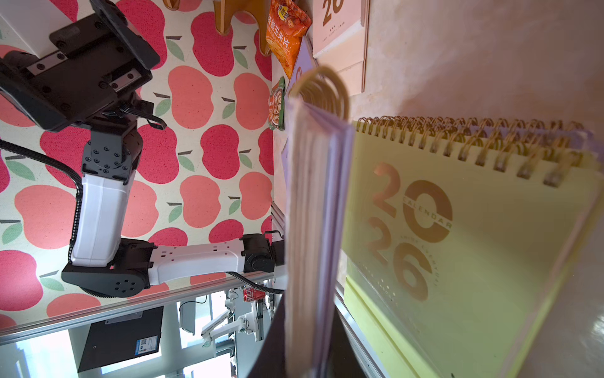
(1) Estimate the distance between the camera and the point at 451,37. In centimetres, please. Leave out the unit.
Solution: 17.7
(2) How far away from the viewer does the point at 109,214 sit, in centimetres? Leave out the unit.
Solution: 36.1
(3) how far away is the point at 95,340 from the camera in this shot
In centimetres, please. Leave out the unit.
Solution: 78.4
